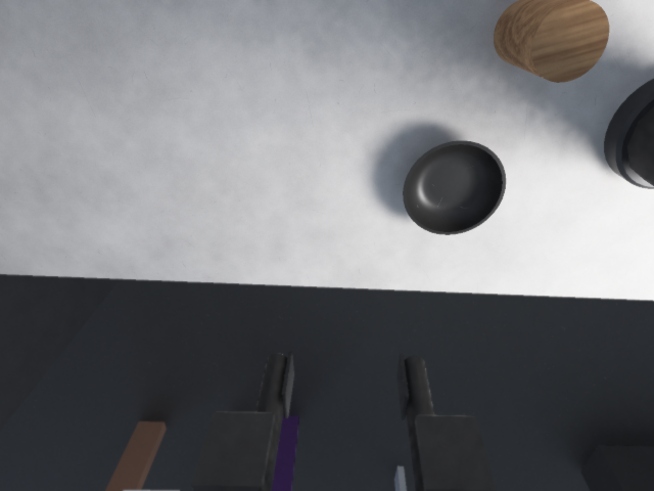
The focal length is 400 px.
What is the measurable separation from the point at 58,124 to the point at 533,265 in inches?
17.24

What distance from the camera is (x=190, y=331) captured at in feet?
5.619

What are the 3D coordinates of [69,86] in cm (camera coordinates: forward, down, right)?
(31.9, -12.1, -19.6)

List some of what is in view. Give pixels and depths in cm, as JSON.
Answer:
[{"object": "bowl", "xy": [454, 187], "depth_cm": 34.4}, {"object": "cylinder", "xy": [552, 37], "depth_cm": 22.1}]

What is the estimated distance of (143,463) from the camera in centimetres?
186.6

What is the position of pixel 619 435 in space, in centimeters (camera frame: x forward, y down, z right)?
(199.6, 97.5, 150.7)

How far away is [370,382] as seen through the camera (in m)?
1.842

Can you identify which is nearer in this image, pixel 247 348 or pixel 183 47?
pixel 183 47

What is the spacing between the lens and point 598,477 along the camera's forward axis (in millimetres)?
2028

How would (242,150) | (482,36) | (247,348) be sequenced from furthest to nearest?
1. (247,348)
2. (242,150)
3. (482,36)

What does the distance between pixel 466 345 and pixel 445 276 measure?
56.68 inches

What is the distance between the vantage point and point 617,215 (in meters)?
0.355

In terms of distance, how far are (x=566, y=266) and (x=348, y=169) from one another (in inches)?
9.37

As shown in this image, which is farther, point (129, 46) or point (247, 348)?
point (247, 348)

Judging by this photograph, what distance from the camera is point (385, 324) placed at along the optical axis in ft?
5.419

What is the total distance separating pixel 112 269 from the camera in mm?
410

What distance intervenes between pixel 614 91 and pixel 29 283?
3.667ft

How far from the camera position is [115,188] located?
0.363 meters
